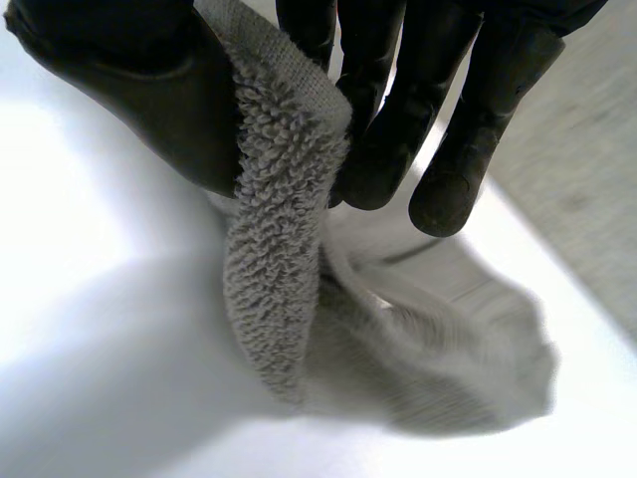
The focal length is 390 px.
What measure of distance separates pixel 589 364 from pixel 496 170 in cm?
32.8

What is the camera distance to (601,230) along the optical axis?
563 millimetres

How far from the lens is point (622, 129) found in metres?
0.53

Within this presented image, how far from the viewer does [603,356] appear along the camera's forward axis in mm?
471

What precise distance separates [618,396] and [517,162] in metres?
0.35

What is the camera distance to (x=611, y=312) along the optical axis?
567mm

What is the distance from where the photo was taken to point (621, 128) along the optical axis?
0.53 meters

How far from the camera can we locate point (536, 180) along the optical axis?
1.997 feet

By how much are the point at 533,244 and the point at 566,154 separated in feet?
0.46

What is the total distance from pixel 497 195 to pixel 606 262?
0.18m

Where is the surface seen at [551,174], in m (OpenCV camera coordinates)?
(0.362, -0.093, 0.595)

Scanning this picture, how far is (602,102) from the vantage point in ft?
1.78

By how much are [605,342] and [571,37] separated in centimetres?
42.6

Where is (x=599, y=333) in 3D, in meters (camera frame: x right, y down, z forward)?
(0.374, 0.128, 0.511)

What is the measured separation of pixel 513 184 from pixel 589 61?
195mm

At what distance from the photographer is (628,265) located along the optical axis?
0.55 meters

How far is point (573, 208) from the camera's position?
58.1cm

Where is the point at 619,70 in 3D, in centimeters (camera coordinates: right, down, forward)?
(41.2, -22.4, 52.6)
